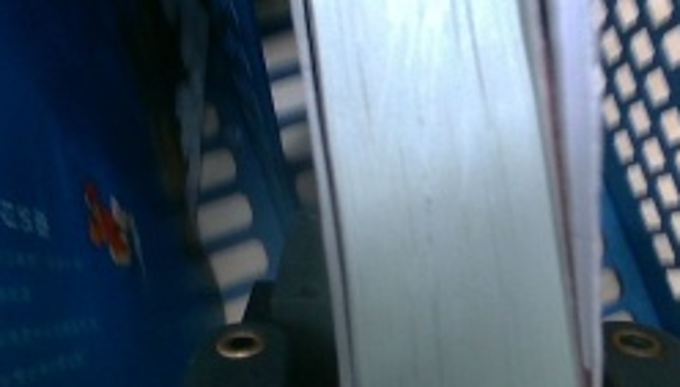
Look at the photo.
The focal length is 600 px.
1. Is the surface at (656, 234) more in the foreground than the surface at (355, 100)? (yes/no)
No
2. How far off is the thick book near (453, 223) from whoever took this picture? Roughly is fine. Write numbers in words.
Six centimetres
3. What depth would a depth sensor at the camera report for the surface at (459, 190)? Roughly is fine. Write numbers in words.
Six centimetres
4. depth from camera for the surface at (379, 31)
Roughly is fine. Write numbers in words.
Six centimetres
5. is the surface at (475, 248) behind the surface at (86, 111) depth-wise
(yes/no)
No
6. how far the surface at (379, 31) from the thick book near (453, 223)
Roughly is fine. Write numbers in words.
Two centimetres
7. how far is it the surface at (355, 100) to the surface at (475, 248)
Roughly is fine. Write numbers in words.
Two centimetres
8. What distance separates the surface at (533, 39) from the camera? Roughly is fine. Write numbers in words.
Six centimetres
